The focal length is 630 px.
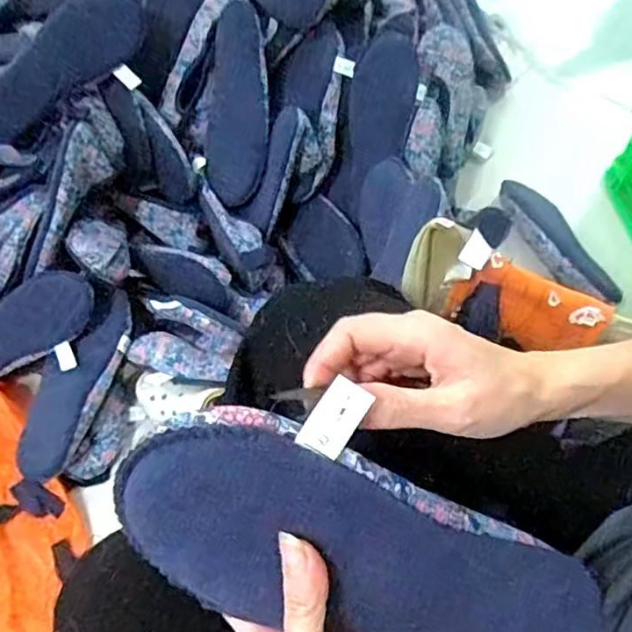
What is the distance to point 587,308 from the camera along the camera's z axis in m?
0.496

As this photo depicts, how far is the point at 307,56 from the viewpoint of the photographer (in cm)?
93.1

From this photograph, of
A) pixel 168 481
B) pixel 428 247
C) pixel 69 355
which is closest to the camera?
pixel 168 481

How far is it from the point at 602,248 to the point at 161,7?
81.9 centimetres

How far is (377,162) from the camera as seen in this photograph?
34.75 inches

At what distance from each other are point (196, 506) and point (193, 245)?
0.709 m

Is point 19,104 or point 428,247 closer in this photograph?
point 428,247

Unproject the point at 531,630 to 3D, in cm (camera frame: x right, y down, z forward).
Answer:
(11.3, 16.5, 32.0)

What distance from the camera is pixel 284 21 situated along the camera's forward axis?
938 millimetres

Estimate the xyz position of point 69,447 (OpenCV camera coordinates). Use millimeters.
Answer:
(-314, 168, 803)

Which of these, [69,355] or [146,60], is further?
[146,60]

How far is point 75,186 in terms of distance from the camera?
83.7 cm

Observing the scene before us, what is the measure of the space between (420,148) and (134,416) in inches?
21.82

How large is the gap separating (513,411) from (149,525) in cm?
18.0

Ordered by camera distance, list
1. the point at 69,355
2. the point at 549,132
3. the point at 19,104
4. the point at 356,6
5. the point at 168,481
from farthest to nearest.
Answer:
1. the point at 549,132
2. the point at 356,6
3. the point at 19,104
4. the point at 69,355
5. the point at 168,481

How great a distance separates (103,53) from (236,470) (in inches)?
33.26

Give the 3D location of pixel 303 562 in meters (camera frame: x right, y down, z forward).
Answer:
(-0.006, 0.110, 0.276)

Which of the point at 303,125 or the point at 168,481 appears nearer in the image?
the point at 168,481

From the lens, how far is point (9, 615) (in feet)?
2.446

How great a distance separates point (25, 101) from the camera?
91.0 cm

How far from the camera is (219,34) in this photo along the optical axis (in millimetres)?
954

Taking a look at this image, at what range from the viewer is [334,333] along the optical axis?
0.315 metres

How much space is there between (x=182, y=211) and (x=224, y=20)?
0.285 metres
